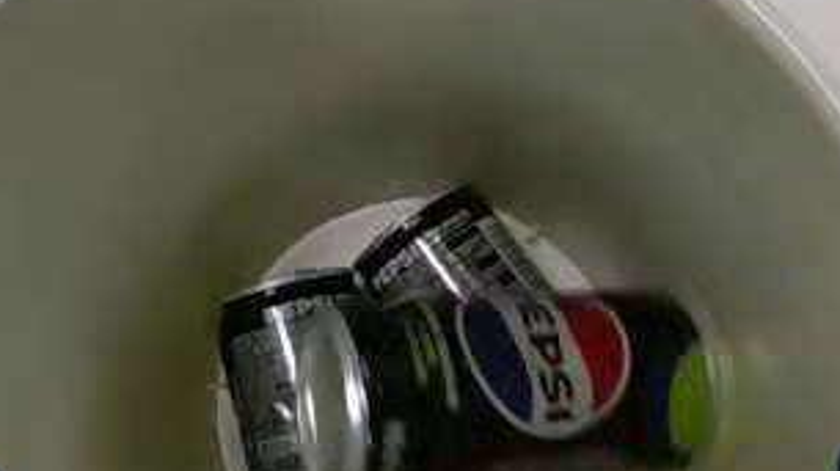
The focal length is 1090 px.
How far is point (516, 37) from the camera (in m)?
0.252
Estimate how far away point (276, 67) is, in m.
0.275
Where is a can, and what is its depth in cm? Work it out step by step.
Position in the image: (373, 409)
Opposite edges: (300, 407), (713, 398)
Apparent size = sqrt((713 - 300)^2 + (407 - 398)^2) = 413 px
Physical size: about 12.6 cm
Depth = focal length * physical size / apparent size = 1090 * 12.6 / 413 = 33.3 cm
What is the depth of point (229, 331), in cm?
35.9
